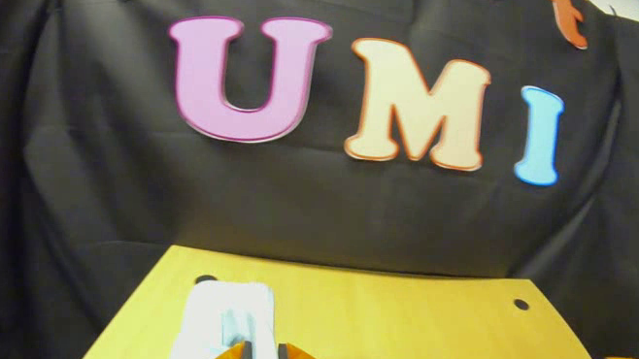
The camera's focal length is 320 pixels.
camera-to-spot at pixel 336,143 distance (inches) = 26.2
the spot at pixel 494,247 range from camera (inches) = 30.3
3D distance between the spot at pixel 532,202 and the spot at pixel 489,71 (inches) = 16.1
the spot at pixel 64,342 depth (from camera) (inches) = 22.4
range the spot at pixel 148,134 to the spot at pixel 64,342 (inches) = 30.2
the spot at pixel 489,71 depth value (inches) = 23.8
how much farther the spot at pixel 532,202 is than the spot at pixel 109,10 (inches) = 8.3
